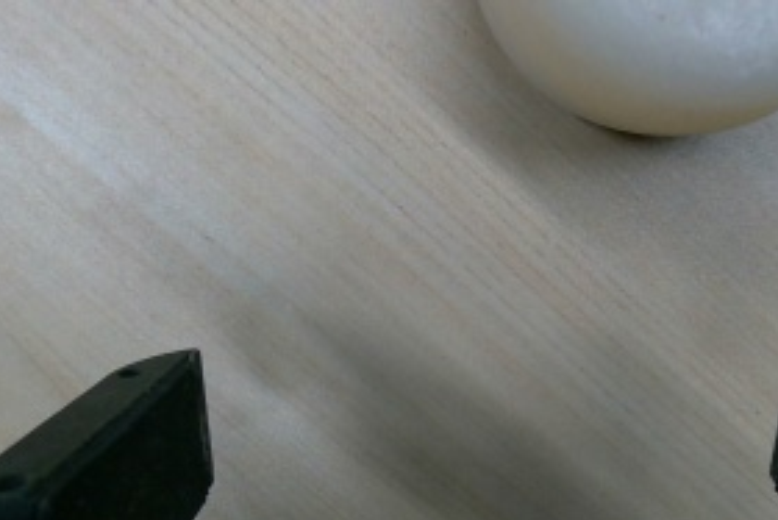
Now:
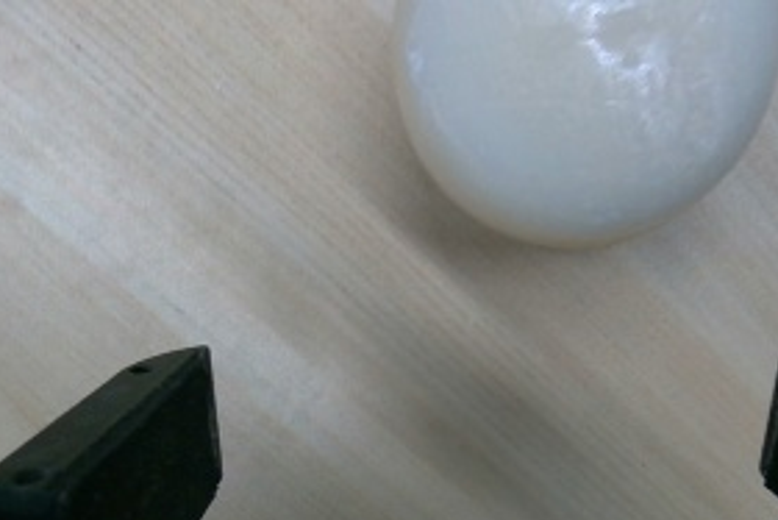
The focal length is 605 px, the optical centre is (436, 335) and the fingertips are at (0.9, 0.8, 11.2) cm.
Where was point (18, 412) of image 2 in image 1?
[29, 363]
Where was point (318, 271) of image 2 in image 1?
[368, 185]
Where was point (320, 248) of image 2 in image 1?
[372, 158]
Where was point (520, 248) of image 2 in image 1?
[611, 150]
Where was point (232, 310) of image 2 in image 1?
[269, 234]
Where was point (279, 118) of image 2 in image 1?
[320, 2]
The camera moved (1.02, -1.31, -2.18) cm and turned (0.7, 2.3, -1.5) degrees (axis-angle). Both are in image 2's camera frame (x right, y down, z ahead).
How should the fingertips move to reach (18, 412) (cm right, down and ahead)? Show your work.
Match in image 1: (29, 363)
Lens distortion: small
Corrected for the turn = (29, 363) rotated by (-0.7, -2.3, 1.5) degrees = (-8, 360)
Parallax in y = 360 - 412 = -52 px
Pixels from centre = 360 - 335 = 25 px
Depth = (focal length * move down - pixels from centre * move ahead) / parallax = (605 * (-1.31) - 25 * (-2.18)) / (-52) = (-792.55 - (-54.5)) / (-52) = -738.05 / (-52) = 14.2 cm
Right of the camera = (x - centre x) * depth / focal length = (18 - 436) * 14.2 / 605 = -9.8 cm
Down from the camera = (y - centre y) * depth / focal length = (412 - 335) * 14.2 / 605 = 1.8 cm
From the fingertips = (right, down, depth) - fingertips = (-9.8, 1.8, 14.2) - (0.9, 0.8, 11.2) = (-10.7, 1.0, 3.0) cm
Between the fingers? no
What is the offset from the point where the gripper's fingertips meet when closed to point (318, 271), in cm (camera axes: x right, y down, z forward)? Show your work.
Match in image 1: (368, 185)
Lens distortion: small
Corrected for the turn = (368, 185) rotated by (-0.7, -2.3, 1.5) degrees = (347, 190)
Parallax in y = 190 - 271 = -81 px
Pixels from centre = 190 - 335 = -145 px
Depth = (focal length * move down - pixels from centre * move ahead) / parallax = (605 * (-1.31) - (-145) * (-2.18)) / (-81) = (-792.55 - 316.1) / (-81) = -1108.65 / (-81) = 13.7 cm
Right of the camera = (x - centre x) * depth / focal length = (318 - 436) * 13.7 / 605 = -2.7 cm
Down from the camera = (y - centre y) * depth / focal length = (271 - 335) * 13.7 / 605 = -1.4 cm
From the fingertips = (right, down, depth) - fingertips = (-2.7, -1.4, 13.7) - (0.9, 0.8, 11.2) = (-3.6, -2.2, 2.5) cm
Between the fingers? no
